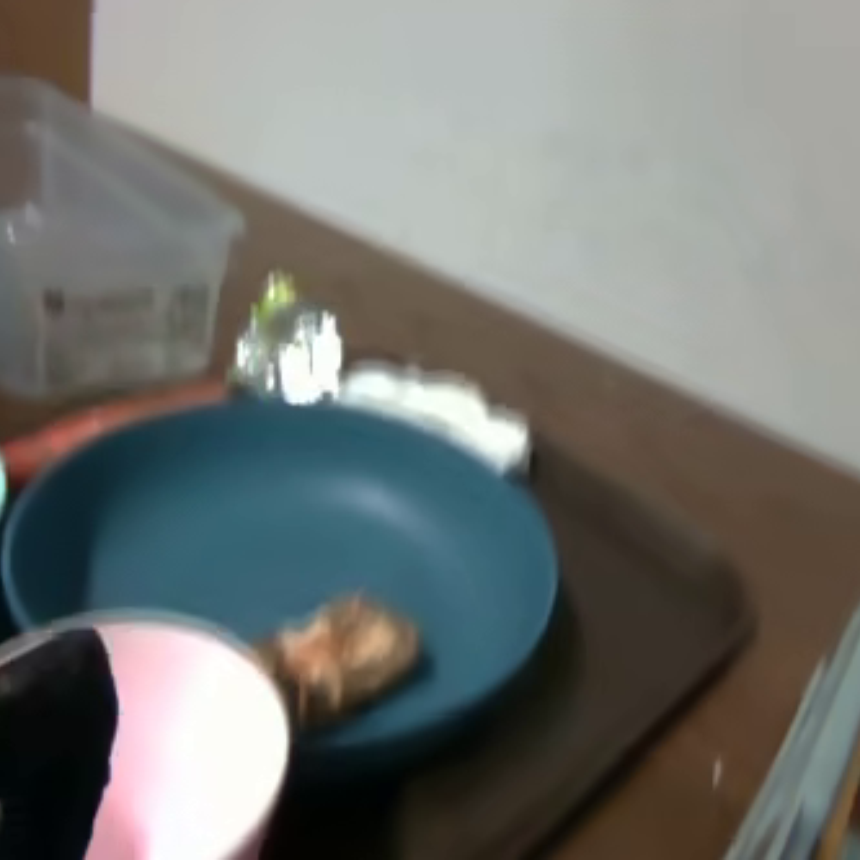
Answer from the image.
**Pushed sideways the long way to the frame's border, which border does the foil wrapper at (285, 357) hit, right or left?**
Right.

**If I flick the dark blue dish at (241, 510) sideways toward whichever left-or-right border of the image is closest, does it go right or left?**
Left.

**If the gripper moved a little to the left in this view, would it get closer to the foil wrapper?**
Yes.

